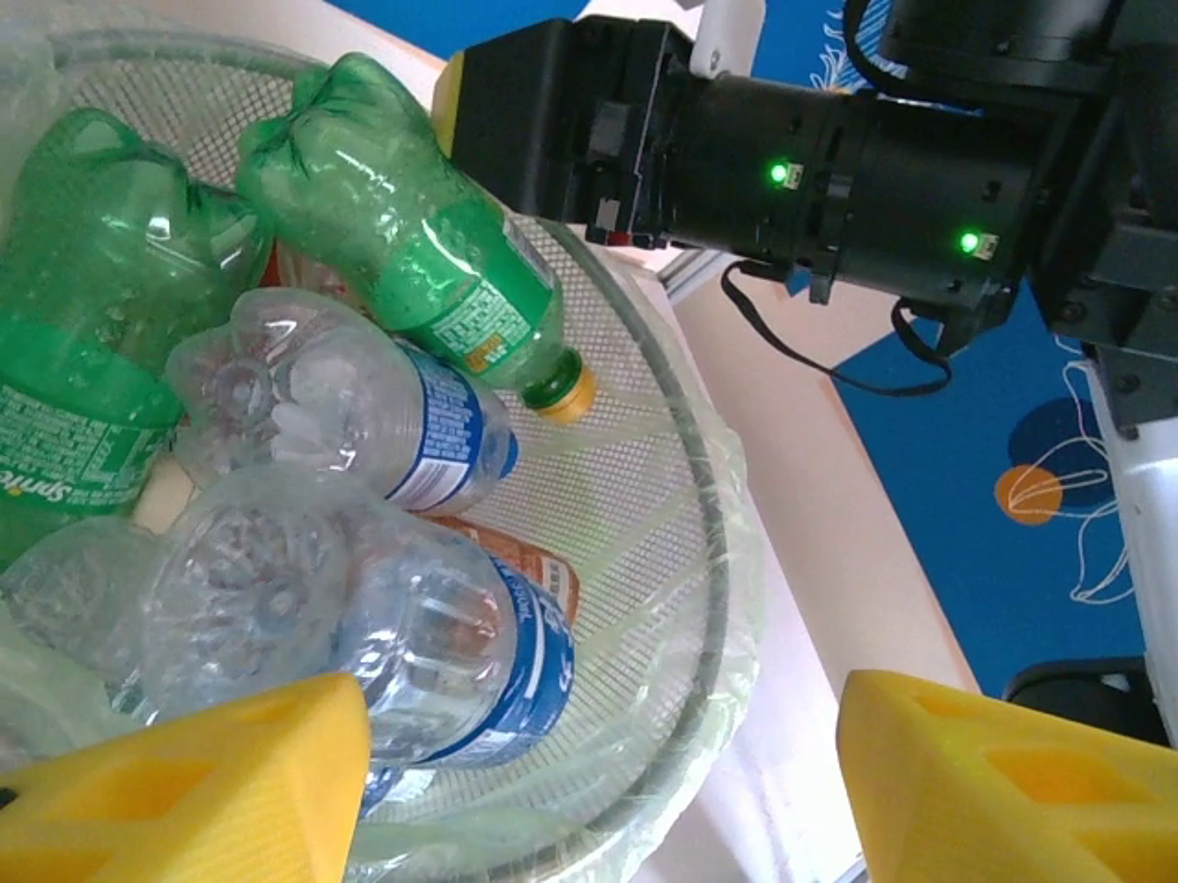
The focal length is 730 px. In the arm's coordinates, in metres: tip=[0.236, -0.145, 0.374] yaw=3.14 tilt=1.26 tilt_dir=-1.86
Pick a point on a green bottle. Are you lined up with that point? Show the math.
Green bottle: pixel (461, 302)
Where the gripper would land if it went straight down: (307, 832)
Offset right in the picture: about 0.003 m
Offset up in the picture: about 0.152 m
Picture right, in the arm's axes = (cos(yaw), sin(yaw)) = (cos(3.14), sin(3.14)) = (-1.000, 0.002)
Picture up, in the arm's axes = (-sin(yaw), cos(yaw)) = (-0.002, -1.000)
Move = offset right * picture right + offset up * picture up = 0.003 * (-1.000, 0.002) + 0.152 * (-0.002, -1.000) = (-0.003, -0.152) m
Target = tip + move = (0.236, -0.145) + (-0.003, -0.152) = (0.233, -0.297) m
Length of the move = sqrt((-0.003)^2 + (-0.152)^2) = 0.152 m
Lined up (within 0.02 m)? 0.152 >= 0.02, so no
